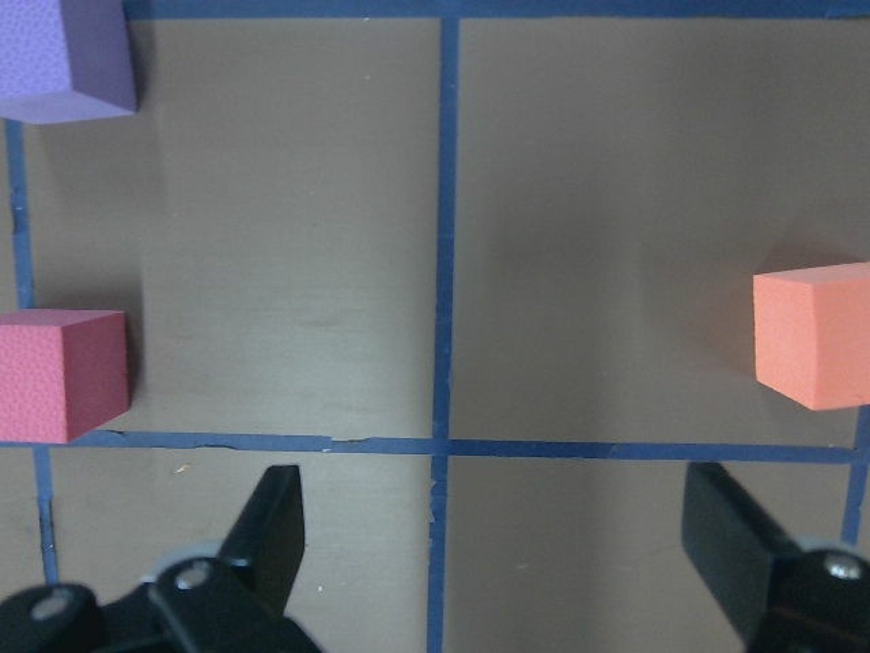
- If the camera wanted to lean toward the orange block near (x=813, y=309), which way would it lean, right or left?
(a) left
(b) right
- b
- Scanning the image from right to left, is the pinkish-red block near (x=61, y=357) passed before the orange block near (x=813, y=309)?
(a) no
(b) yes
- a
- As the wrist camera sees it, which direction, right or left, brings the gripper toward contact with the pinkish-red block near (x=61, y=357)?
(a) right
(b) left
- b
